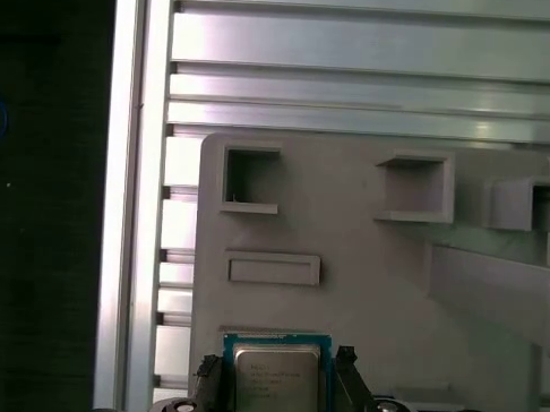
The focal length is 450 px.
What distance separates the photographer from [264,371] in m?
0.153

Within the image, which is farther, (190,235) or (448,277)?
(190,235)

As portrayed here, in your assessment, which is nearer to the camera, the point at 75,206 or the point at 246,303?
the point at 246,303

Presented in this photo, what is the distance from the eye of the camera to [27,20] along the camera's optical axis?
1.117 metres

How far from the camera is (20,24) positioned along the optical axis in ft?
3.663

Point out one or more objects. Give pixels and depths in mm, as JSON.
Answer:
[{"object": "grey-purple fixture", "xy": [363, 294], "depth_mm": 281}, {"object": "long raised bar", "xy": [523, 301], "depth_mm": 186}, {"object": "cpu", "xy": [277, 389], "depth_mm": 153}]

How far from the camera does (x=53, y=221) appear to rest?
1117 mm

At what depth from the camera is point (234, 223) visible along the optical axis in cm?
27.8

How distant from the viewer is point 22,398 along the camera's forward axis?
1.109 m

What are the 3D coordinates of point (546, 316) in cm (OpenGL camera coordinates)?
(9.3, -3.8, -16.0)

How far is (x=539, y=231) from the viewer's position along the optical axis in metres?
0.286

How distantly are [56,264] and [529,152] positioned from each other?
1.111 meters

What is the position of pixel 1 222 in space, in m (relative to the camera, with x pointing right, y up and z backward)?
(-0.704, -0.043, -1.111)

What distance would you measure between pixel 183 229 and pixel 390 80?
163mm

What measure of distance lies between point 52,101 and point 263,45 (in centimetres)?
102.3

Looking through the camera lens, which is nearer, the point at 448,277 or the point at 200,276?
the point at 448,277

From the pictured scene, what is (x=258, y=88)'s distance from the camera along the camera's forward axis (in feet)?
0.938

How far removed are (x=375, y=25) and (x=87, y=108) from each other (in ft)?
3.303
